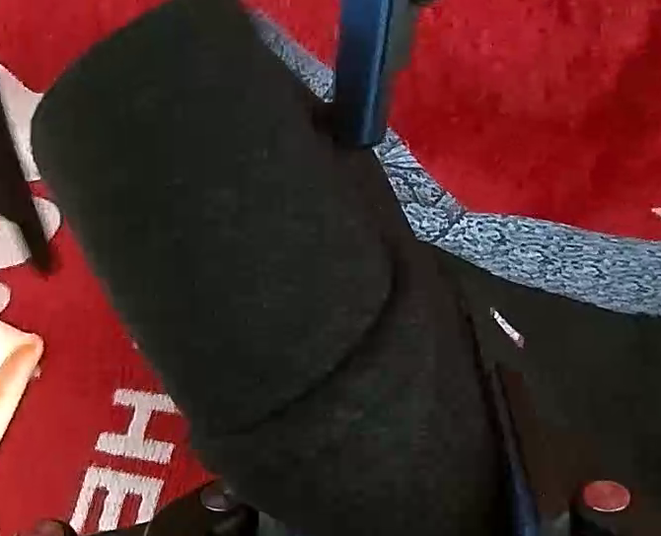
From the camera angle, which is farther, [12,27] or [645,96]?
[12,27]

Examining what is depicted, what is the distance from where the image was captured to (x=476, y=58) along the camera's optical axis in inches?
10.28

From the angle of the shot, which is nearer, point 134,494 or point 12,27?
point 134,494

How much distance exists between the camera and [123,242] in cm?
9.2

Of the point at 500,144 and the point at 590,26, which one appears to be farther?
the point at 500,144

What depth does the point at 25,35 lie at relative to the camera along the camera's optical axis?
0.991 ft

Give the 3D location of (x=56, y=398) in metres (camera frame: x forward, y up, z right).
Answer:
(0.235, -0.056, -0.116)

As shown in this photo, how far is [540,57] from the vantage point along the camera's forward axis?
0.251 metres

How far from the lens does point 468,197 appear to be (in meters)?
0.298

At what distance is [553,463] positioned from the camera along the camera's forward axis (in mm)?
88

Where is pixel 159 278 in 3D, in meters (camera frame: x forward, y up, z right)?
(0.091, -0.002, -0.026)

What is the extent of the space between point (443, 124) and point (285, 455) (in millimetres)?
235

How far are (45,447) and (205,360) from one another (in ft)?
0.563

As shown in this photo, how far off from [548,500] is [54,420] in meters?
0.209

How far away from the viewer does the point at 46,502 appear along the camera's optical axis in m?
0.204

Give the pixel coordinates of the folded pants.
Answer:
(511, 369)

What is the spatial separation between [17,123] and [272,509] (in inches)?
14.01

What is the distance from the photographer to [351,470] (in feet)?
0.294
